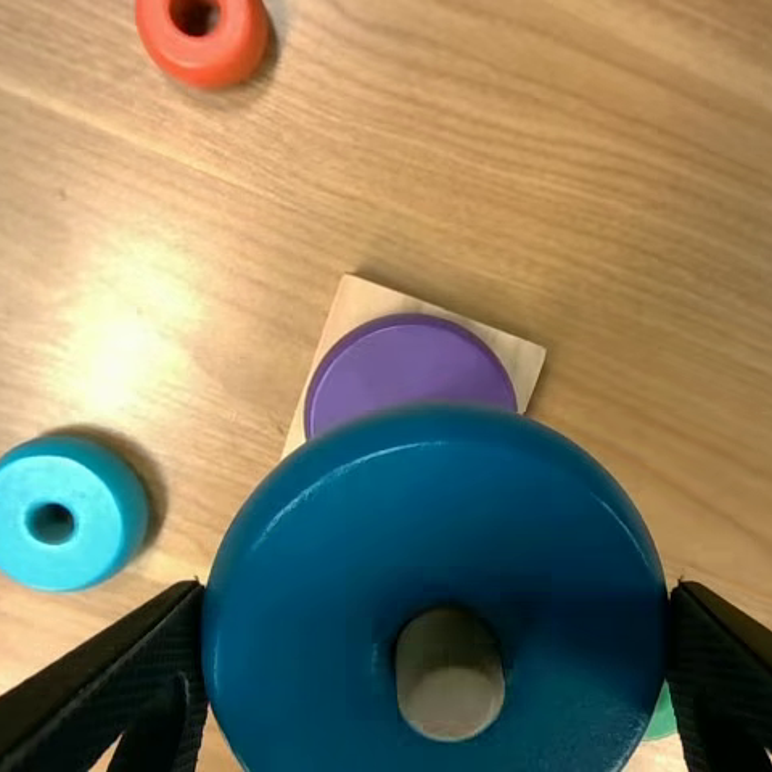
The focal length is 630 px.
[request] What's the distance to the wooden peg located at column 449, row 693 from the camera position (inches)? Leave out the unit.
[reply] 2.9
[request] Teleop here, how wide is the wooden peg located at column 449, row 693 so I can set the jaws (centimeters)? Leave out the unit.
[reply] 1.3
